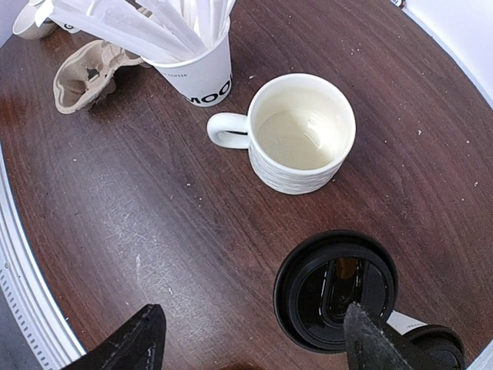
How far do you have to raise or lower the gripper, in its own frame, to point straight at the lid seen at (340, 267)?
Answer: The up/down move of the end effector in its own frame that lines it up with the lid seen at (340, 267) is 0.021 m down.
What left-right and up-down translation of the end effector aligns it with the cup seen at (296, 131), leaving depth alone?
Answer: Needs 0.049 m to the right and 0.026 m up to point at the cup seen at (296, 131).
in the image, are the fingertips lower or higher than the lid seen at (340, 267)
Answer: In the image, the fingertips appear lower than the lid seen at (340, 267).
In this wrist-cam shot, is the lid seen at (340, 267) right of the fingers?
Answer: yes
